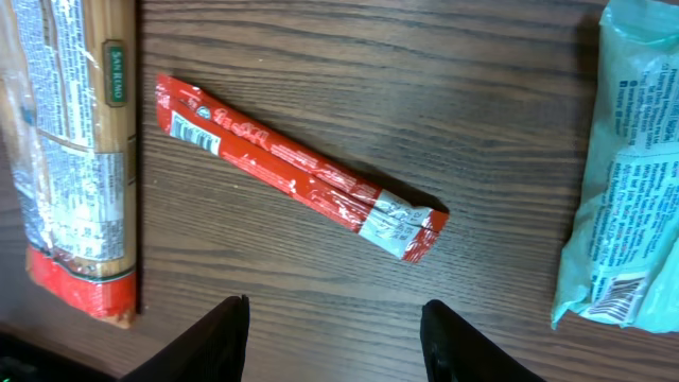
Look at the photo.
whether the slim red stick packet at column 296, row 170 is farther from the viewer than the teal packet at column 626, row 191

Yep

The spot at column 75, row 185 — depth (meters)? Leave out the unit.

0.195

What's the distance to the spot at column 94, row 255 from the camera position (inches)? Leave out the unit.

8.7

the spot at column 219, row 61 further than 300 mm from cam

Nope

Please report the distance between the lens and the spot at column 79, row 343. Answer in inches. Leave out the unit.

13.7

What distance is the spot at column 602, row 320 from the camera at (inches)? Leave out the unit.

5.5

